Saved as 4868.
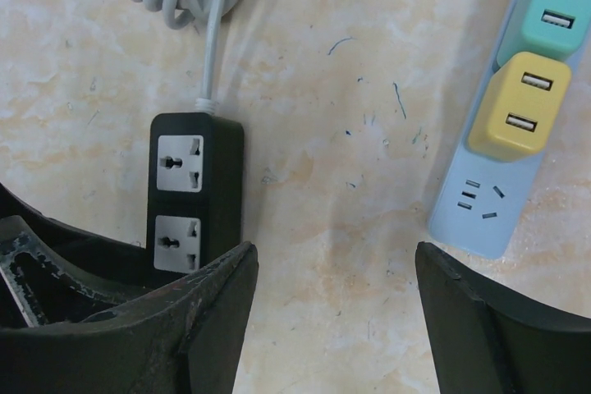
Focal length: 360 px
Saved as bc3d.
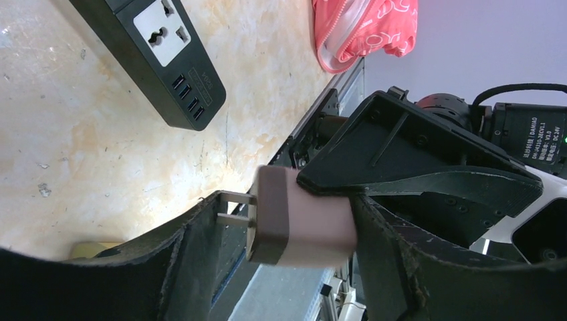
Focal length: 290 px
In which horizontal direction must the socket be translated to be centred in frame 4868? left
